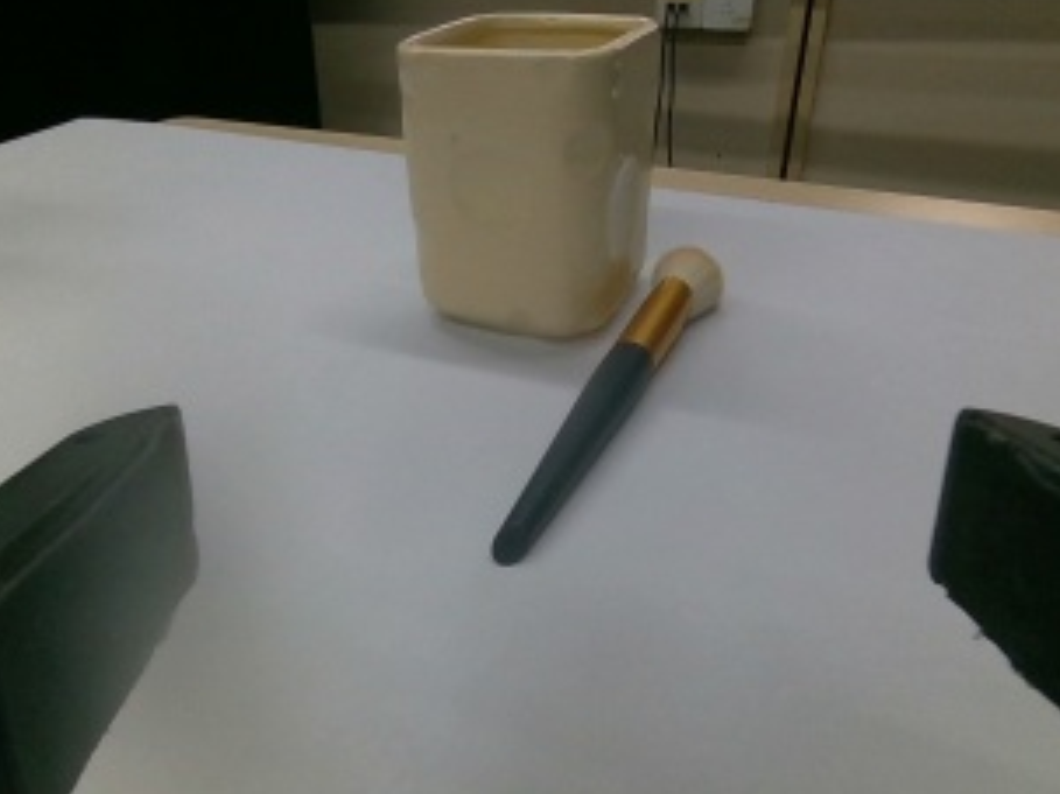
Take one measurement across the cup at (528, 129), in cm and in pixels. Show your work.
Actual size ≈ 13.3 cm
Edge pixels: (528, 15), (528, 334)
Size in the image = 334 - 15 = 319 px
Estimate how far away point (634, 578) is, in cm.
20.0
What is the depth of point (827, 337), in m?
0.295
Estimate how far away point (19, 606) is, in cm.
6.0
